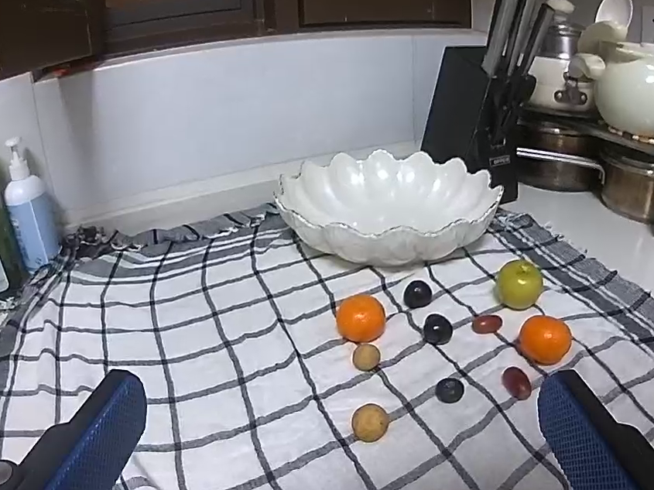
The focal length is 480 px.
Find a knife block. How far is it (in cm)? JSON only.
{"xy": [475, 128], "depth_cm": 63.5}
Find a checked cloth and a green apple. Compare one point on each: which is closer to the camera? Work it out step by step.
Checked cloth: at (224, 408), depth ≈ 34.9 cm
Green apple: at (518, 283), depth ≈ 43.3 cm
Comparison: 34.9 < 43.3
Closer to the camera: checked cloth
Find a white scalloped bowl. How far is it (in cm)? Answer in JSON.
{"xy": [388, 206], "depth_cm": 67.7}
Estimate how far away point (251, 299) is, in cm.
49.3
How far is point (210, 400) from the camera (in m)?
0.356
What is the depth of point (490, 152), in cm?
65.9
